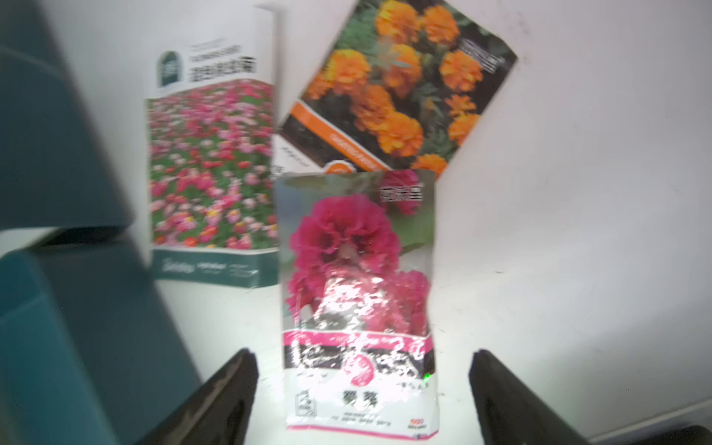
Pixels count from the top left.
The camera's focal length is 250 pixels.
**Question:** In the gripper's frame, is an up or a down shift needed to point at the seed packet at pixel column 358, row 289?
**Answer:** down

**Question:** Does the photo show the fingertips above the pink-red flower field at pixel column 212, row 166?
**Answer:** no

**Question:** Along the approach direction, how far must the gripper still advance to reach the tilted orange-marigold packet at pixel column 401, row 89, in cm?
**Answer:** 12.1 centimetres

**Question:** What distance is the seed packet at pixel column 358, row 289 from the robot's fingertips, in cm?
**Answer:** 7.9 centimetres

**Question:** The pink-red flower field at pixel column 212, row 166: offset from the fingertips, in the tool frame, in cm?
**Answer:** 10.2 centimetres left, then 4.2 centimetres up, then 10.8 centimetres forward

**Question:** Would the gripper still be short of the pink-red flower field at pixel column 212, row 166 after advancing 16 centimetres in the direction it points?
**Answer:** no

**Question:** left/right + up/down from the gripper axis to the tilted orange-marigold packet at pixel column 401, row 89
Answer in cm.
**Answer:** 2.8 centimetres right, then 8.7 centimetres up

